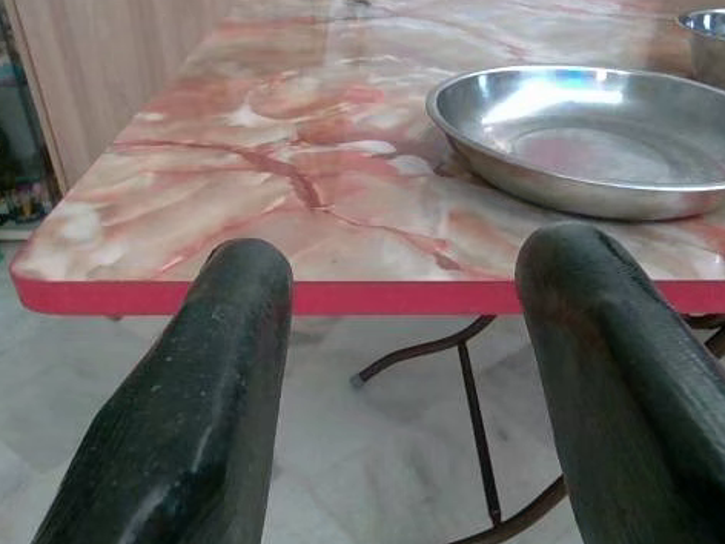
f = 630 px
[request] How far does the camera sit from the surface at (566, 447)? Measure in centimetres. Return JSON.
[reply] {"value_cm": 9.1}
[request] How far does the camera sit from the surface at (337, 305)? Measure in centimetres. Return JSON.
[reply] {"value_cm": 27.2}
[request] How far does the camera sit from the surface at (648, 394)? Measure in centimetres. Return JSON.
[reply] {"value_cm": 6.5}
[request] How far does the camera sit from the surface at (320, 17)? Measure in centimetres. Return JSON.
[reply] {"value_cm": 71.2}
